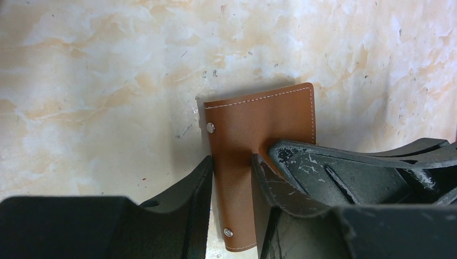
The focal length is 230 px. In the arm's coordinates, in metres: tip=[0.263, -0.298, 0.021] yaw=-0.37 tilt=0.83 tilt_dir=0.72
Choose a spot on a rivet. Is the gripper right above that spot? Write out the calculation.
Rivet: pixel (227, 231)
Where the gripper would land: (232, 159)
Error right in the image: about -0.001 m
Error up in the image: about -0.053 m
Image right, in the arm's axes = (cos(yaw), sin(yaw)) = (cos(-0.37), sin(-0.37)) = (0.932, -0.362)
Image up, in the arm's axes = (-sin(yaw), cos(yaw)) = (0.362, 0.932)
Move = error right * image right + error up * image up = -0.001 * (0.932, -0.362) + (-0.053) * (0.362, 0.932) = (-0.020, -0.049) m
New position = tip + move = (0.263, -0.298) + (-0.020, -0.049) = (0.243, -0.347) m
Length of the move = sqrt((-0.020)^2 + (-0.049)^2) = 0.053 m
Lined up (within 0.02 m)? 0.053 >= 0.02, so no
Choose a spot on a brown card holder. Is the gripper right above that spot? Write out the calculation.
Brown card holder: pixel (256, 118)
Where the gripper would land: (232, 159)
Error right in the image: about 0.013 m
Error up in the image: about 0.027 m
Image right, in the arm's axes = (cos(yaw), sin(yaw)) = (cos(-0.37), sin(-0.37)) = (0.932, -0.362)
Image up, in the arm's axes = (-sin(yaw), cos(yaw)) = (0.362, 0.932)
Move = error right * image right + error up * image up = 0.013 * (0.932, -0.362) + 0.027 * (0.362, 0.932) = (0.022, 0.020) m
New position = tip + move = (0.263, -0.298) + (0.022, 0.020) = (0.285, -0.278) m
Length of the move = sqrt(0.022^2 + 0.020^2) = 0.030 m
Lined up (within 0.02 m)? 0.030 >= 0.02, so no
